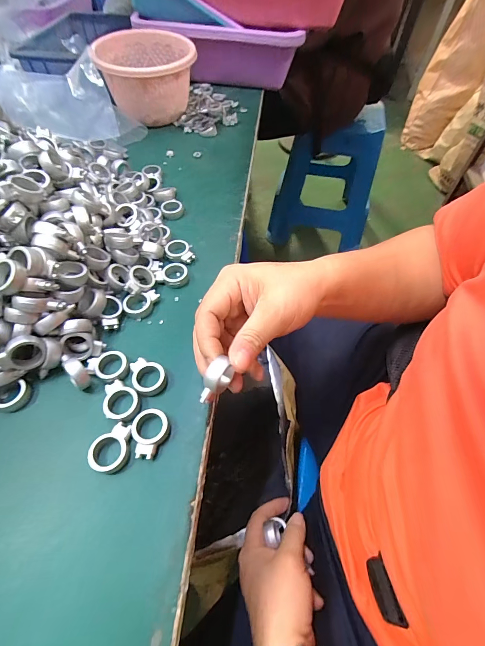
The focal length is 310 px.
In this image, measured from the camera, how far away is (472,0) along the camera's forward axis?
3.794 feet

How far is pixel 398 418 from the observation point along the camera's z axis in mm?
232

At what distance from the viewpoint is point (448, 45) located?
4.206 ft

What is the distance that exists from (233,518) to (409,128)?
6.190ft

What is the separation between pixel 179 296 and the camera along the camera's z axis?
1.031 ft

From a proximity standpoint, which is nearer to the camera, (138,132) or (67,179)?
(67,179)

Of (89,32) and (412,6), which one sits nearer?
(89,32)

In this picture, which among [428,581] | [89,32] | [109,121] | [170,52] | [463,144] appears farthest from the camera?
[463,144]

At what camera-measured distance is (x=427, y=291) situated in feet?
0.96

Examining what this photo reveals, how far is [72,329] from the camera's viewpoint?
25.7 cm

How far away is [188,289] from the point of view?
12.61 inches

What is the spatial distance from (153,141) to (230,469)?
72.6 centimetres

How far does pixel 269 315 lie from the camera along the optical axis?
22.1 cm

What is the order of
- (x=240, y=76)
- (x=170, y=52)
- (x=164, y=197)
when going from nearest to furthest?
1. (x=164, y=197)
2. (x=170, y=52)
3. (x=240, y=76)

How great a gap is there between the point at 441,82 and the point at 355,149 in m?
0.81

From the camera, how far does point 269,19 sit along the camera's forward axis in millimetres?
530

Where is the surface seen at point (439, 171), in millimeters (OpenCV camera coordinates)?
(898, -692, 1436)

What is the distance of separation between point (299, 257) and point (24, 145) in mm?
1172

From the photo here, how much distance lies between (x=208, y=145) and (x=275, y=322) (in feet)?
1.25

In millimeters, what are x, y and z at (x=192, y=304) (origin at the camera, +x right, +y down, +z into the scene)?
(-49, -18, 310)

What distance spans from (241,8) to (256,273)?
1.797 ft

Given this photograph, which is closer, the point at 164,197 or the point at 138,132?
the point at 164,197

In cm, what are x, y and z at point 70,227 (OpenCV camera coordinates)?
(-14.8, -8.2, 27.0)
